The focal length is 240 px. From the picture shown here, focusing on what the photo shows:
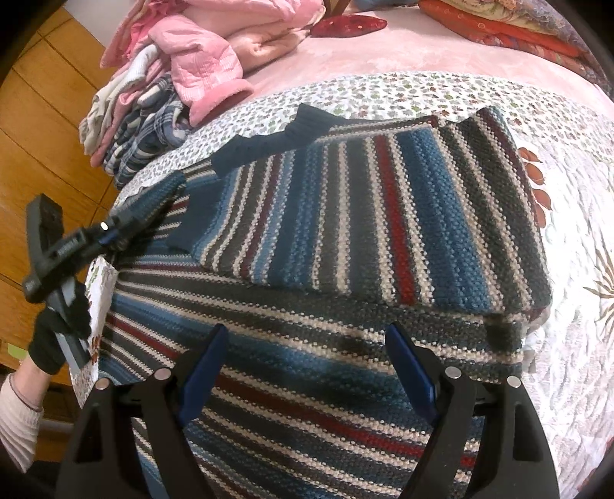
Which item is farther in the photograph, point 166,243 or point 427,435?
point 166,243

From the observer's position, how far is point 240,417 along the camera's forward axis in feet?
0.492

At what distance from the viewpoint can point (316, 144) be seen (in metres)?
0.216

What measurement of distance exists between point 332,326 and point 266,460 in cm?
12.0

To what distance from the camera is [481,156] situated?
0.127m

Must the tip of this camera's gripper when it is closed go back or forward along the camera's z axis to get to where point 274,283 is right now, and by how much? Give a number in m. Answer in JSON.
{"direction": "forward", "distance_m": 0.039}

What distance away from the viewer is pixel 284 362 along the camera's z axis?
6.06 inches

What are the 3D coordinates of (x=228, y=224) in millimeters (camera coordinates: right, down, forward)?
(-78, -37, 224)

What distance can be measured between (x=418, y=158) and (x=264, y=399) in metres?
0.219

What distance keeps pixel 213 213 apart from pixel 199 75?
42.2 cm

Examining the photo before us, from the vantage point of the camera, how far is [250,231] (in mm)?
206

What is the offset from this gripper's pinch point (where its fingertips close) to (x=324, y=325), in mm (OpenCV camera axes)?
(11, 7, 25)

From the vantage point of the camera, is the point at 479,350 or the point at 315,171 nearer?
the point at 479,350

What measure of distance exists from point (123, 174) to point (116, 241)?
526mm

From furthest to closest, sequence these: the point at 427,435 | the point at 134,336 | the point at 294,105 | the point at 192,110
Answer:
the point at 192,110 > the point at 294,105 > the point at 134,336 > the point at 427,435

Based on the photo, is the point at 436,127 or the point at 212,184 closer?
the point at 436,127

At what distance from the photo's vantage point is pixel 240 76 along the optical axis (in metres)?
0.384

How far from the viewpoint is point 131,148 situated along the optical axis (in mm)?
430

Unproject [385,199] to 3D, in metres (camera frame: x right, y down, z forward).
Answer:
(0.058, -0.046, 0.163)

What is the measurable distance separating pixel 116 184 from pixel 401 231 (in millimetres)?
916

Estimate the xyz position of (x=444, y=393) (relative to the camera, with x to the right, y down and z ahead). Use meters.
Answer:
(0.048, 0.046, 0.062)

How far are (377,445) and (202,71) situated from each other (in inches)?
26.40

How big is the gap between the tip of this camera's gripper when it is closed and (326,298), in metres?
0.035

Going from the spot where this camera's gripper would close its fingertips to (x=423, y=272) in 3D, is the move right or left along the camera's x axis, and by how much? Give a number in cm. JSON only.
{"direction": "right", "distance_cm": 7.0}

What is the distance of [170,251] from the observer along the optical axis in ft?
0.863

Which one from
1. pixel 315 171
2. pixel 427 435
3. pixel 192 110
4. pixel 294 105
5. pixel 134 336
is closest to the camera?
pixel 427 435

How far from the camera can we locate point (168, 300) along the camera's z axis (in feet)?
0.742
